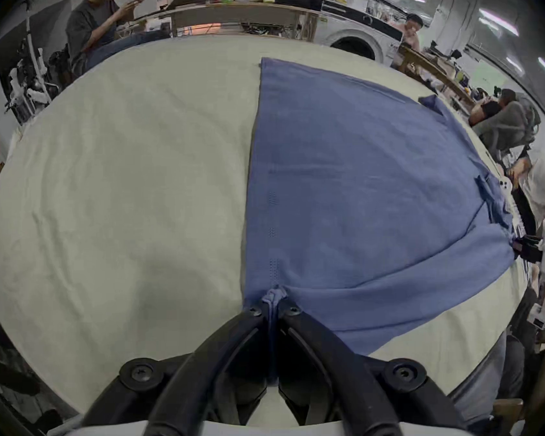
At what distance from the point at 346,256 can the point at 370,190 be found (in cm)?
7.4

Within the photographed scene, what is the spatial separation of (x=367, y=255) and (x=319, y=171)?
3.48 inches

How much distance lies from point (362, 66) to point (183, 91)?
1.678ft

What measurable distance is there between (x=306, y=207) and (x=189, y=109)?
0.567ft

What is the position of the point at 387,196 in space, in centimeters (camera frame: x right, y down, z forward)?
(12.2, -2.3, 16.9)

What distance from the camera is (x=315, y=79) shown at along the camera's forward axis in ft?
0.840

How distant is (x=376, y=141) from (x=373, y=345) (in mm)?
231

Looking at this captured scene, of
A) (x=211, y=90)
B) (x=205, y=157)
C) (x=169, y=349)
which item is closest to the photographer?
(x=169, y=349)

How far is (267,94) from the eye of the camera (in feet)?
0.686

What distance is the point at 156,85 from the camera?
20.2 centimetres

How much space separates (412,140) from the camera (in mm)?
226

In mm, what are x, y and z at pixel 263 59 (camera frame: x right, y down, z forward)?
(-16, -298, 263)

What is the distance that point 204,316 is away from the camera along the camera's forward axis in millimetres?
123

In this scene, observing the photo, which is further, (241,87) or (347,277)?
(241,87)

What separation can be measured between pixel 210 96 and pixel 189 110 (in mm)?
36

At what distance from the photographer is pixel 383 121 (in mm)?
225

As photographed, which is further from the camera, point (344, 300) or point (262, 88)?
point (262, 88)

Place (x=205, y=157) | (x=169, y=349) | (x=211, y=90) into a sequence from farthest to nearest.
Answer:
(x=211, y=90), (x=205, y=157), (x=169, y=349)

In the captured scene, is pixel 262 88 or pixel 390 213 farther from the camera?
pixel 262 88

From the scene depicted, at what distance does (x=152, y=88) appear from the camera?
0.196 metres

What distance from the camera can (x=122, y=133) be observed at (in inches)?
6.00

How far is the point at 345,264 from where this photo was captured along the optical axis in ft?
0.470

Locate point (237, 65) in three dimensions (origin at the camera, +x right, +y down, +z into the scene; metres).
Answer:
(-0.062, -0.275, 0.253)
